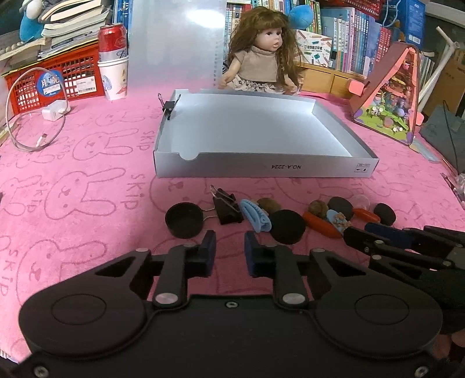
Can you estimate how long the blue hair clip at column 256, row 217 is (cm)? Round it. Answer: 4
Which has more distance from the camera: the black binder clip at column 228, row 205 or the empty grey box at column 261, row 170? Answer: empty grey box
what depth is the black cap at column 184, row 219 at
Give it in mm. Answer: 186
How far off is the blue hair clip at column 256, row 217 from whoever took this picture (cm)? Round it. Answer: 19
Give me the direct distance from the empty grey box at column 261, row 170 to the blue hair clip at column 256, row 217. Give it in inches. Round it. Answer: 3
